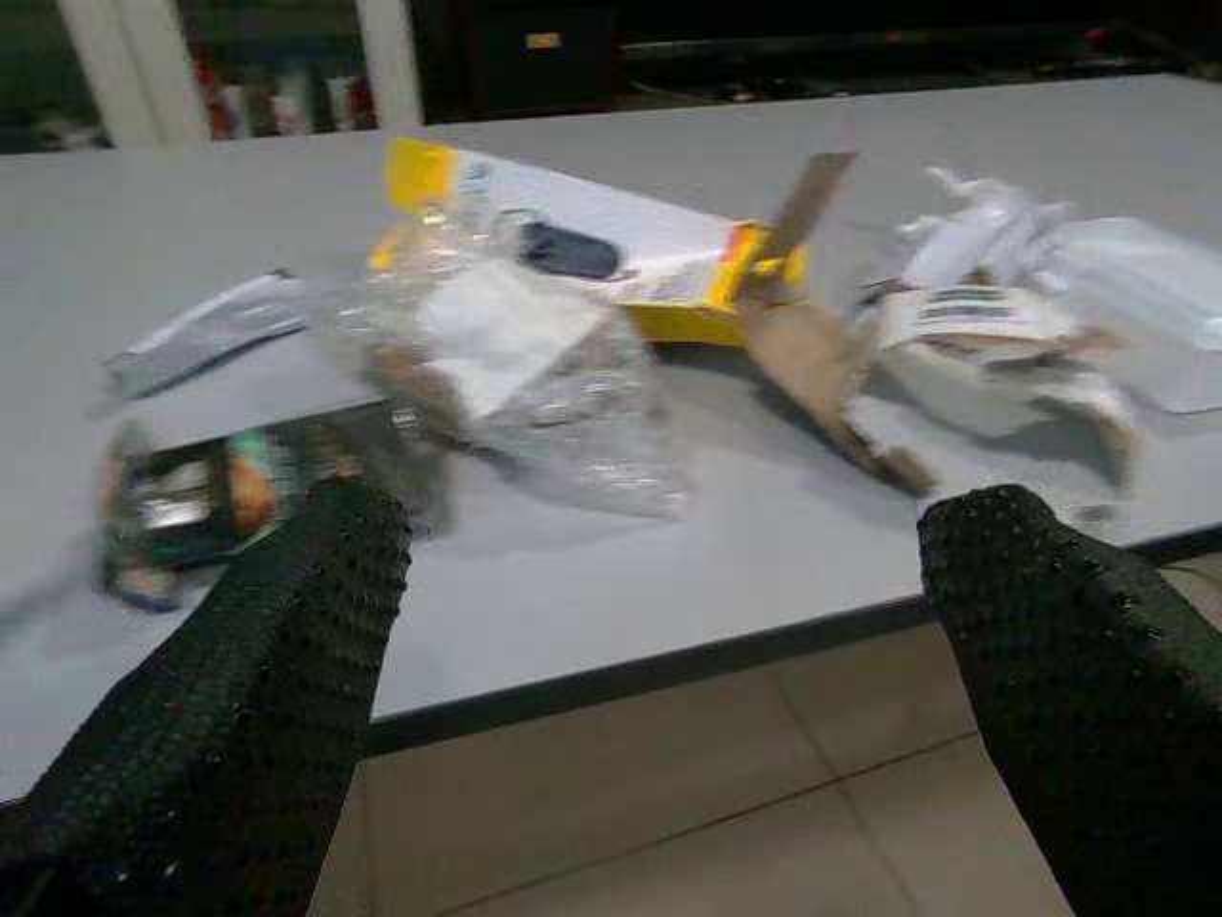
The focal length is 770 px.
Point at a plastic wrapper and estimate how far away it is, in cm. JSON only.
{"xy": [520, 363], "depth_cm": 26.0}
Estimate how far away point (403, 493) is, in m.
0.264
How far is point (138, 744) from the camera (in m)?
0.058
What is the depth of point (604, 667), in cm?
21.8
